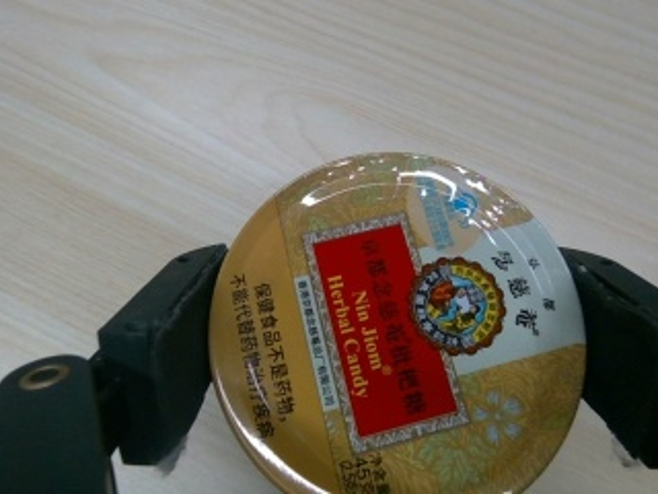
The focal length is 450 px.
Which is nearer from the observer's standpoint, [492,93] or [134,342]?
[134,342]

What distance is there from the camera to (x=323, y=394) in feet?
0.234

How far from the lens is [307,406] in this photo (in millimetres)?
71

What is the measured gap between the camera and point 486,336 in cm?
7.4

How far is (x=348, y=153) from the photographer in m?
0.180

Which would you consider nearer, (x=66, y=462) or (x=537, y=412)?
(x=66, y=462)

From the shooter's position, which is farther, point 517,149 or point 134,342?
point 517,149

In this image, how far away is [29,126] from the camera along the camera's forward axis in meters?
0.179

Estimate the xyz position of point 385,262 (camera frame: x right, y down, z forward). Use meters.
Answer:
(0.010, 0.003, 0.077)

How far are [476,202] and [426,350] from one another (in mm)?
28

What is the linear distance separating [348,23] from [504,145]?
0.090 metres

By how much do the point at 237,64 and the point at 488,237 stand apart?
15.4 cm

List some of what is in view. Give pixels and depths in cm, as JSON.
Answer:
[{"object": "round candy tin", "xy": [397, 330], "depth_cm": 7.4}]

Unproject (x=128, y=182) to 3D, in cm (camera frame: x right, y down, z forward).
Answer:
(-7.6, -2.5, 17.2)

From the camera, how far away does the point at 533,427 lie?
7.0cm

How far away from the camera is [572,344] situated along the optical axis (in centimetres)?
7.4

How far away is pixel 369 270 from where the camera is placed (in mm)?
77

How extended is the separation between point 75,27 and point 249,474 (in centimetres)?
19.5
